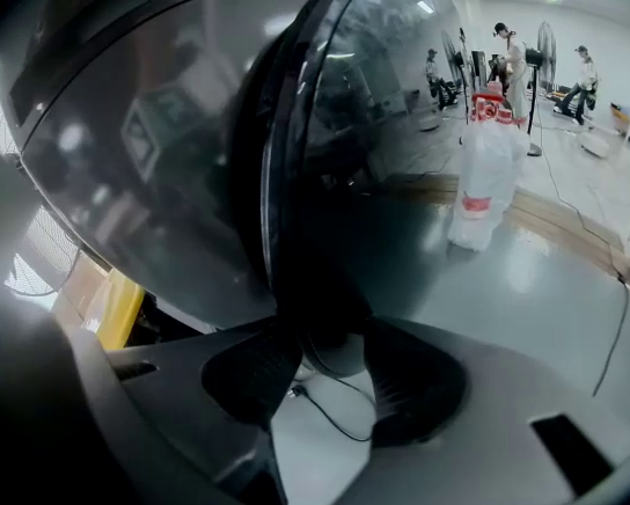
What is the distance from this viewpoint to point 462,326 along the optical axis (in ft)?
1.44

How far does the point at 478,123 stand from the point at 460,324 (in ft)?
2.03

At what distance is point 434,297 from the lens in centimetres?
53.2

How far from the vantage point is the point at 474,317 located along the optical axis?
431 mm

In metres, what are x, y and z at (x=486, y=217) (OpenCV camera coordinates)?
(0.592, -0.106, 0.433)

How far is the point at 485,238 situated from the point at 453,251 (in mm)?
142

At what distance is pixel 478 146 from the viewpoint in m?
0.28

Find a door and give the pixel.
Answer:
(376, 116)

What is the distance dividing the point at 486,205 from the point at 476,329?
407 mm

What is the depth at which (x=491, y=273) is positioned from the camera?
1.521ft

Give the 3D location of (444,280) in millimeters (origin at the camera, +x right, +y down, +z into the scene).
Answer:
(465, 116, 542)

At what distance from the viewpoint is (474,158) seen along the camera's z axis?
0.30 m

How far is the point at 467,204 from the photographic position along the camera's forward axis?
422 mm

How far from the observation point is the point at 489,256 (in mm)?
496
